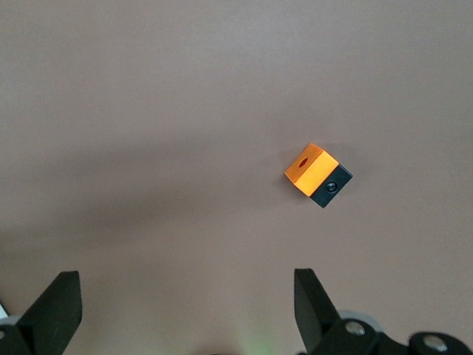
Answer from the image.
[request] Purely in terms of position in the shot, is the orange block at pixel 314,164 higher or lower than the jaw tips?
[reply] Higher.
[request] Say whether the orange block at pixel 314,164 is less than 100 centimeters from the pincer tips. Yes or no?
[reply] Yes.
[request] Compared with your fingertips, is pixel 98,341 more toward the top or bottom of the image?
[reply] Bottom.
